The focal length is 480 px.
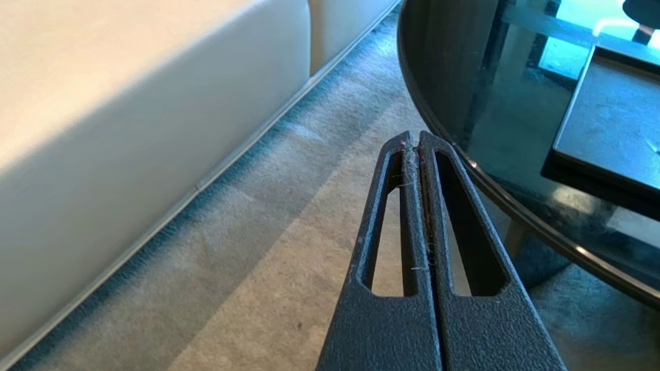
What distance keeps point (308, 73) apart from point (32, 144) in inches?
25.67

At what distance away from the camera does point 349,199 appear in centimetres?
108.5

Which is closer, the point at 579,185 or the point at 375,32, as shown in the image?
the point at 579,185

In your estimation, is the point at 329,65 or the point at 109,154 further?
the point at 329,65

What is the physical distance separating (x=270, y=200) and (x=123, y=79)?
484 mm

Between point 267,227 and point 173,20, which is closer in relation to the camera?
point 173,20

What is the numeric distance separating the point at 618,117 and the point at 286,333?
0.63 meters

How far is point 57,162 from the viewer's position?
615mm

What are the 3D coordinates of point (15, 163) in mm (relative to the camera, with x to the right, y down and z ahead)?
(-351, -25, 575)

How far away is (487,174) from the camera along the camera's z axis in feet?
1.69

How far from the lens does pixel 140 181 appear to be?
0.76 m

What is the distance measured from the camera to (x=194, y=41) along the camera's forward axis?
0.74 meters

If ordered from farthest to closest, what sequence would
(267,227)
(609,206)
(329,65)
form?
(329,65), (267,227), (609,206)

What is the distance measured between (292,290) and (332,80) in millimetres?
670

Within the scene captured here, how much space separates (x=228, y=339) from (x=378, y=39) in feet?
3.31

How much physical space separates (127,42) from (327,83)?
722 millimetres

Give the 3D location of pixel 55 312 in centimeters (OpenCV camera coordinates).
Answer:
(-39.5, 18.4, 74.2)

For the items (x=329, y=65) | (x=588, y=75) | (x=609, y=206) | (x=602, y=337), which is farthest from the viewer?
(x=329, y=65)

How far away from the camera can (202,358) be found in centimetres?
85.0

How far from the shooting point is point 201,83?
0.79 m

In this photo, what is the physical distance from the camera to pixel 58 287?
2.356ft

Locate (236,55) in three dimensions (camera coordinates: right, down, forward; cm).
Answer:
(-15.8, -22.2, 84.3)

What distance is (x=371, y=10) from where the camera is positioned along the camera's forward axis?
1257 millimetres
